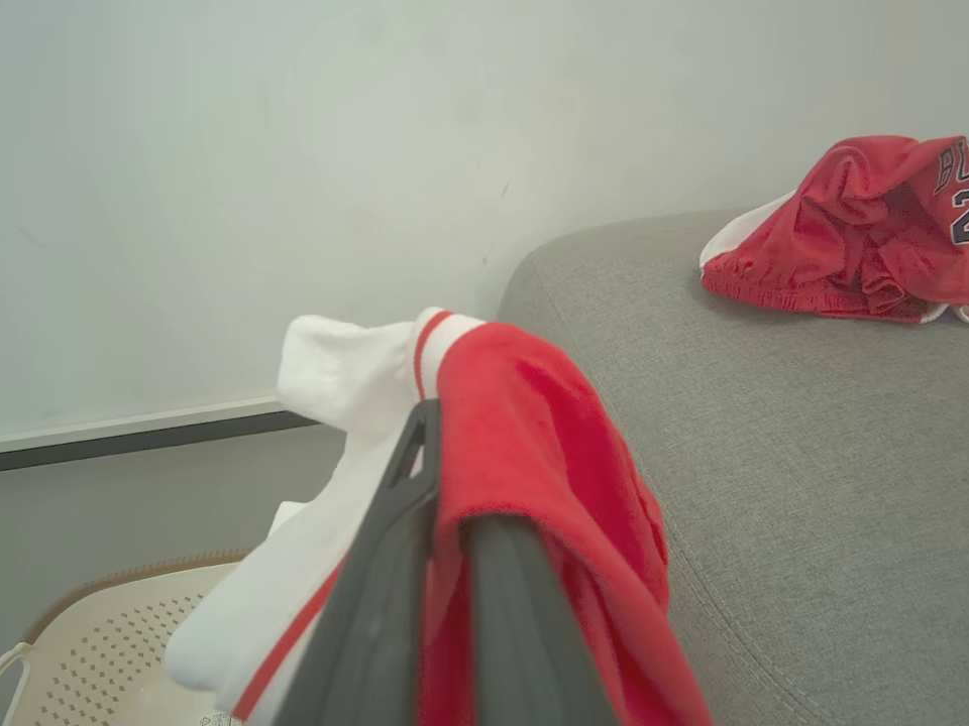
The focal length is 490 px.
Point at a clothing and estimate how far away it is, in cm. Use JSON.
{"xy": [867, 245], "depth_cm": 30.2}
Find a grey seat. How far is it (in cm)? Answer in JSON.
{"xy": [872, 455], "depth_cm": 25.3}
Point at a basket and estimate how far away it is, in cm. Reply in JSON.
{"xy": [96, 682], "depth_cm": 44.8}
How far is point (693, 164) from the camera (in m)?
0.626
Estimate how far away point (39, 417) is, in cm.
69.8
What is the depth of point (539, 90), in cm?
55.0
